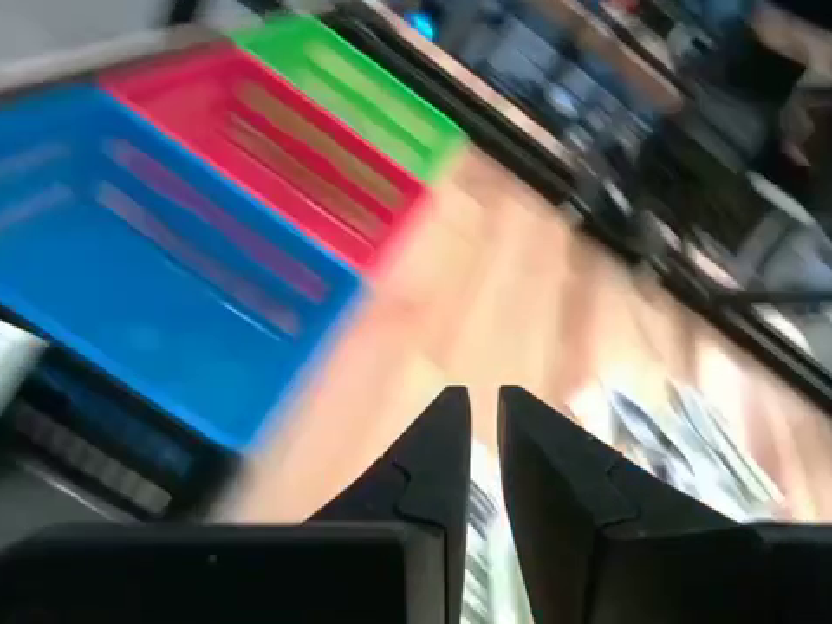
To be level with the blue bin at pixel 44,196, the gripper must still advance 156 millimeters.
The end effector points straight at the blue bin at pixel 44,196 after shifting 186 millimeters to the left and 21 millimeters up.
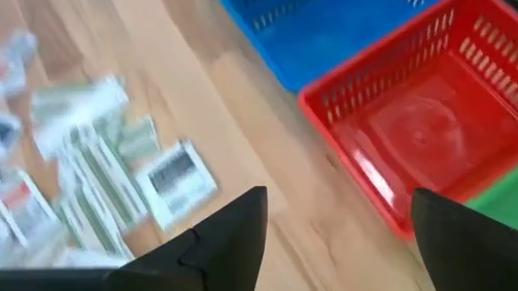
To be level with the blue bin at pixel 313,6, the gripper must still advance 234 millimeters.
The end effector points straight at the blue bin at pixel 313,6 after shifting 7 millimeters to the left and 65 millimeters up.
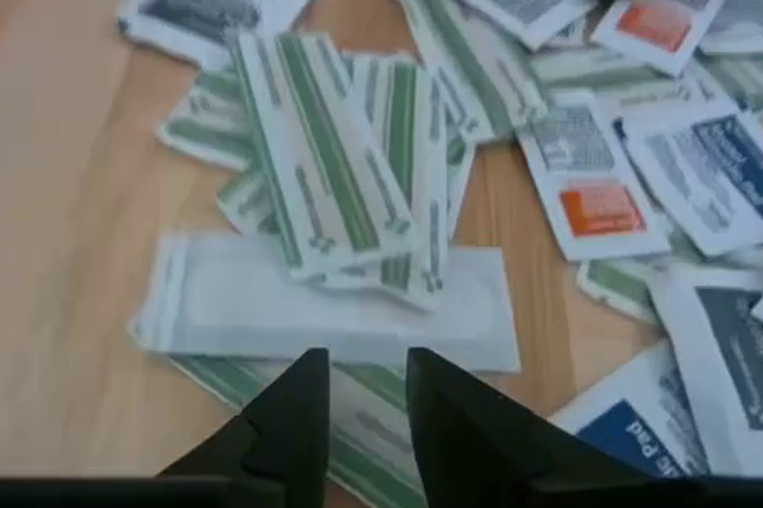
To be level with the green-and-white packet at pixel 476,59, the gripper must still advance 90 millimeters.
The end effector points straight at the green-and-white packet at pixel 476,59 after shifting 40 millimeters to the right and 66 millimeters up.
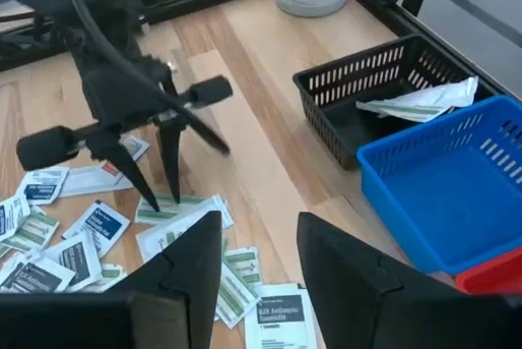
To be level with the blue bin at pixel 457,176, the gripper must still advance 191 millimeters.
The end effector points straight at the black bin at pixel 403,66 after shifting 187 millimeters to the right and 32 millimeters up.
